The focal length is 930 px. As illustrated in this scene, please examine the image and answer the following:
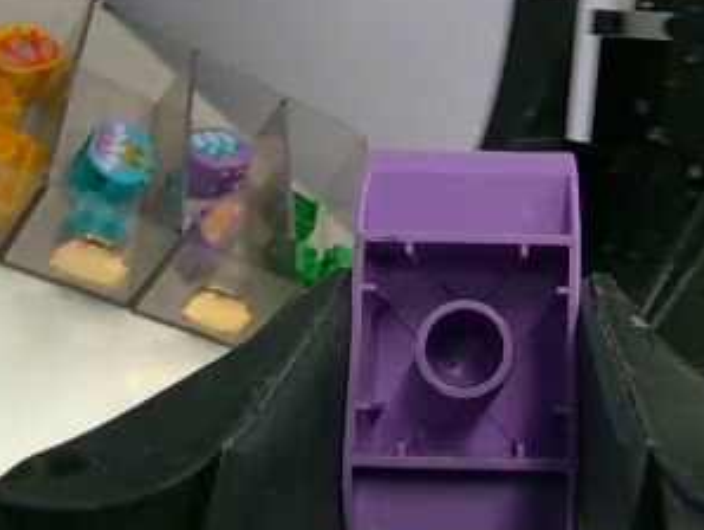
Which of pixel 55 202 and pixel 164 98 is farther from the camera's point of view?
pixel 164 98

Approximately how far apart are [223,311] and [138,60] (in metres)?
0.254

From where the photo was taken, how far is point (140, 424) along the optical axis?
9.1 centimetres

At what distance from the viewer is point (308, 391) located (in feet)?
0.342

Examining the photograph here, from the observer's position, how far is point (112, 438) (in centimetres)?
8.7

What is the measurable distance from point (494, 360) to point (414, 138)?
675mm

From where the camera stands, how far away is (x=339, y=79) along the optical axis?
31.29 inches

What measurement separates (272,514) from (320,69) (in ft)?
2.406

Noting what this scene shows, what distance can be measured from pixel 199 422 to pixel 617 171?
0.219 metres

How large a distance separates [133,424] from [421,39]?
27.46 inches

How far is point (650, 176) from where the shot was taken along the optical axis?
0.898 feet

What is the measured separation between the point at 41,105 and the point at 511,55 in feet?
1.389

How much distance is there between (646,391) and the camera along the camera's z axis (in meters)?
0.092

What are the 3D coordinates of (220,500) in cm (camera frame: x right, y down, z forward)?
(-1.0, 1.8, 7.4)

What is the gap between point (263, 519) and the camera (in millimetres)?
87

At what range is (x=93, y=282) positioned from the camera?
0.564 metres

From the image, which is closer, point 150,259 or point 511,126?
point 511,126

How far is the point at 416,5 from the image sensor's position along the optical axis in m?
0.745

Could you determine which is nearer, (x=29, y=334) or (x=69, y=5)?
(x=29, y=334)

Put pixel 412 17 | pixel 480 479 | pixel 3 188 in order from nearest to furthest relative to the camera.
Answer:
pixel 480 479
pixel 3 188
pixel 412 17

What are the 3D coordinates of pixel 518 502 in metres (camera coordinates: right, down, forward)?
(0.022, 0.031, 0.122)

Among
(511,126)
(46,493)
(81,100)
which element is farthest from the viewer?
(81,100)

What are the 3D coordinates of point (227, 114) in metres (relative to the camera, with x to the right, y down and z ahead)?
(-0.096, -0.120, 0.749)
